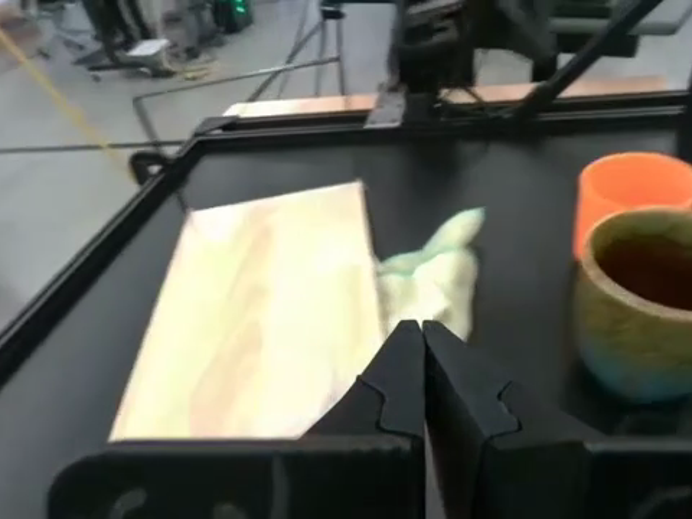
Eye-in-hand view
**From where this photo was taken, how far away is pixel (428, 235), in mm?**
roughly 513 mm

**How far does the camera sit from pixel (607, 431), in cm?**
roughly 31.4 cm

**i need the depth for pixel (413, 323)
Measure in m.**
roughly 0.104 m

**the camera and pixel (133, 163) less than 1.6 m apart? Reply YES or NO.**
YES

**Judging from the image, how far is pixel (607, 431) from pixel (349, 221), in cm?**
roughly 29.3 cm

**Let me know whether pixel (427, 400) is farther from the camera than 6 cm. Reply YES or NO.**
YES

